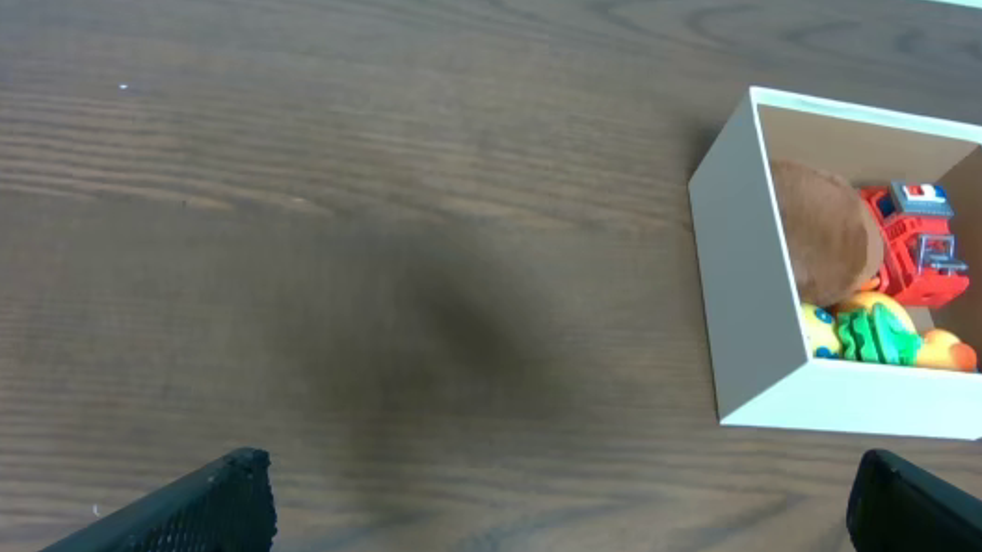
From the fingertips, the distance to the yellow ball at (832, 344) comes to 31.6 centimeters.
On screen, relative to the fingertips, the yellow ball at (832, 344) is higher.
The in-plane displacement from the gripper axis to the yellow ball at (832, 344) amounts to 16.8 centimeters to the right and 12.8 centimeters down.
